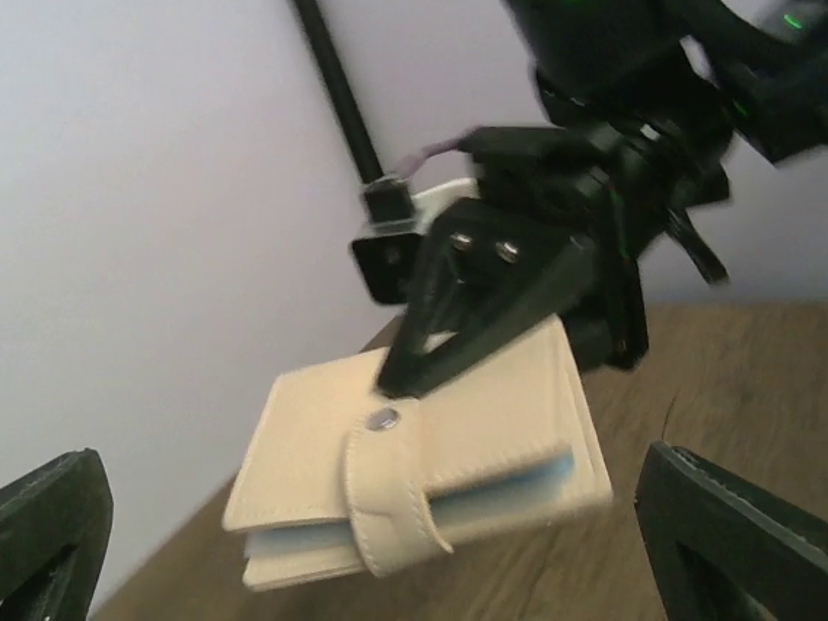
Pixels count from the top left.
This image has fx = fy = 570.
Looking down the gripper's axis, how far ahead of the tips is the tan strap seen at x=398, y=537 in cm?
Answer:
2.8
Please report the left/right offset of the tan strap from the gripper. Answer in cm. Count left as positive.
Answer:
-0.6
To aim straight at the tan strap, how far up or down in the gripper frame should the gripper travel in cm? Count down as positive.
Answer:
4.5
